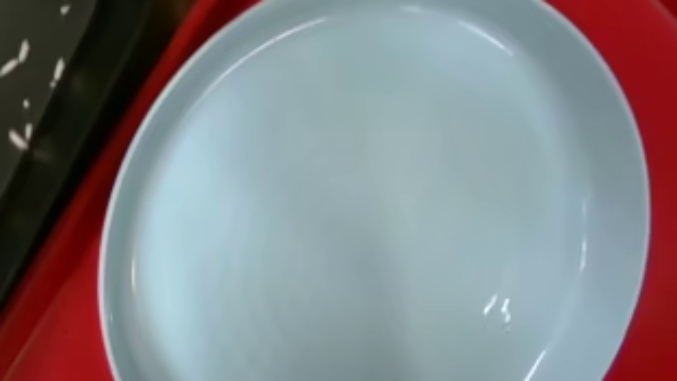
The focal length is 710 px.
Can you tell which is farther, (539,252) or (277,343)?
(539,252)

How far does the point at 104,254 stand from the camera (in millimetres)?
190

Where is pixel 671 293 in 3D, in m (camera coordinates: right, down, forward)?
(0.127, 0.041, 0.297)

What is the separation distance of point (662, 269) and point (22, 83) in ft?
0.799

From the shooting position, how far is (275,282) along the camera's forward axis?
0.231 m

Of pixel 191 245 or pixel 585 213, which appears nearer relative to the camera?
pixel 191 245

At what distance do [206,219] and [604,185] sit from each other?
0.136 m

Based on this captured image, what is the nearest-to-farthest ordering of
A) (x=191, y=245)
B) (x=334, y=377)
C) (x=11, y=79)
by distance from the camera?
(x=11, y=79) → (x=191, y=245) → (x=334, y=377)

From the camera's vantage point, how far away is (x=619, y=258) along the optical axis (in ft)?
0.853

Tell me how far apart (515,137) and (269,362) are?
113 millimetres

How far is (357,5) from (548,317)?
0.435ft

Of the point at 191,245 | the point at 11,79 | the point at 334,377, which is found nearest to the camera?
the point at 11,79

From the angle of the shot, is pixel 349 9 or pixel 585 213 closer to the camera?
pixel 349 9

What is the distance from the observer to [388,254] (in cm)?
24.5

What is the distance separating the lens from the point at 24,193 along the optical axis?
0.194 metres

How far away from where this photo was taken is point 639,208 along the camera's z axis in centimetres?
25.5

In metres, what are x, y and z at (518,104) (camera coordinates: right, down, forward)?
(0.058, -0.028, 0.252)

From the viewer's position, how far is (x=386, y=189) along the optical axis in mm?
240

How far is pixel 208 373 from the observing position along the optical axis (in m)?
0.227

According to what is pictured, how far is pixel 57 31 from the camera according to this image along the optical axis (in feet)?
0.632

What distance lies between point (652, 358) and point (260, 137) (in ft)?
0.615

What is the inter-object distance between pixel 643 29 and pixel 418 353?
137 mm

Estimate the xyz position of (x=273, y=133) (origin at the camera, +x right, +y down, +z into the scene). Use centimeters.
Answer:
(-2.1, -1.8, 22.1)
